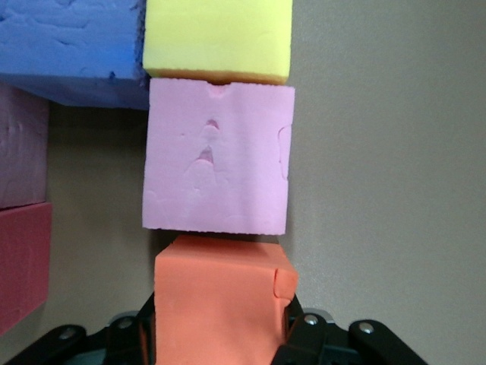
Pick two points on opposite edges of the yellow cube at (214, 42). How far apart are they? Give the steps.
Actual size ≈ 5.8 cm
Opposite edges: (145, 42), (290, 42)
Apparent size = 290 - 145 = 145 px
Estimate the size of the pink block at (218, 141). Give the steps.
Actual size ≈ 6.0 cm
Opposite edges: (213, 231), (222, 86)
Apparent size = √((222 - 213)² + (231 - 86)²) = 145 px
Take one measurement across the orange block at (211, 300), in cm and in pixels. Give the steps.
Actual size ≈ 5.8 cm
Opposite edges: (155, 300), (291, 300)
Apparent size = 291 - 155 = 136 px
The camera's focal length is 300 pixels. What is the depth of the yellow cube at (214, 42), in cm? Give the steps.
Depth = focal length × actual size / apparent size = 300 × 5.8 / 145 = 12.0 cm
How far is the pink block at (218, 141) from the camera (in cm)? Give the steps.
Depth = focal length × actual size / apparent size = 300 × 6.0 / 145 = 12.4 cm
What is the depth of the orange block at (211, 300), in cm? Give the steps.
Depth = focal length × actual size / apparent size = 300 × 5.8 / 136 = 12.8 cm
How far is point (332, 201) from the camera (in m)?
0.18
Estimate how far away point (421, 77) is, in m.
0.18
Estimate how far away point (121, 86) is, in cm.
12.8
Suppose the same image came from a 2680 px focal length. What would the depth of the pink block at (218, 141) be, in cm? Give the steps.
Depth = focal length × actual size / apparent size = 2680 × 6.0 / 145 = 110.9 cm
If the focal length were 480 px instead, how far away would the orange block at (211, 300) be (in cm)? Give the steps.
Depth = focal length × actual size / apparent size = 480 × 5.8 / 136 = 20.5 cm
